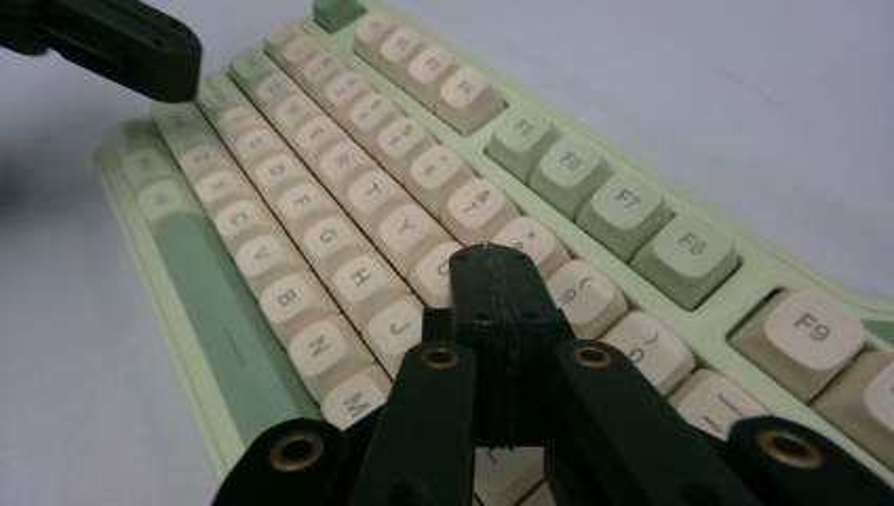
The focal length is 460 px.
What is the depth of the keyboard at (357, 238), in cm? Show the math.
Actual size ≈ 19.8 cm
Endpoints: (126, 236), (767, 244)
Size in pixels = √((767 - 126)² + (244 - 236)²) = 641 px
Depth = focal length · actual size / size in pixels = 460 · 19.8 / 641 = 14.2 cm
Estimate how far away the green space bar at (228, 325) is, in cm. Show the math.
Actual size ≈ 1.8 cm
Endpoints: (198, 340), (259, 310)
Size in pixels = √((259 - 198)² + (340 - 310)²) = 68 px
Depth = focal length · actual size / size in pixels = 460 · 1.8 / 68 = 12.2 cm
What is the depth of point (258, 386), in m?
0.115
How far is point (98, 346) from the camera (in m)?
0.163
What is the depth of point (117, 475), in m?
0.136
